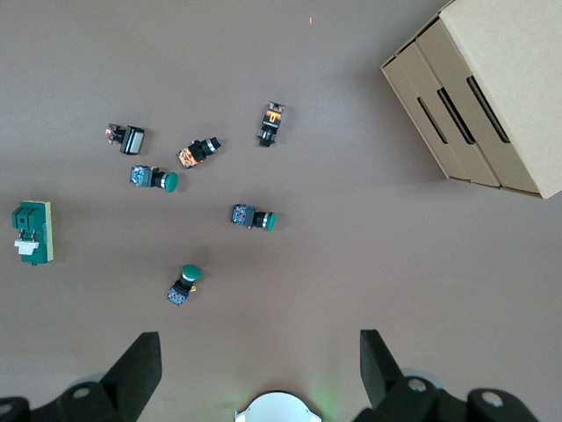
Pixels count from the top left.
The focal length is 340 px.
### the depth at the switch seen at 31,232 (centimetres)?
Roughly 63.4 cm

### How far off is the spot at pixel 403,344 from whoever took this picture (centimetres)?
Roughly 70.2 cm

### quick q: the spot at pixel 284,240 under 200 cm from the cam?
Yep

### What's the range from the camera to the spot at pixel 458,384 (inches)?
Roughly 28.2 in

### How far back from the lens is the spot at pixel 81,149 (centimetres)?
Roughly 64.2 cm

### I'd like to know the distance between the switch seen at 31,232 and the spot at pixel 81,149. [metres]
Roughly 0.182 m

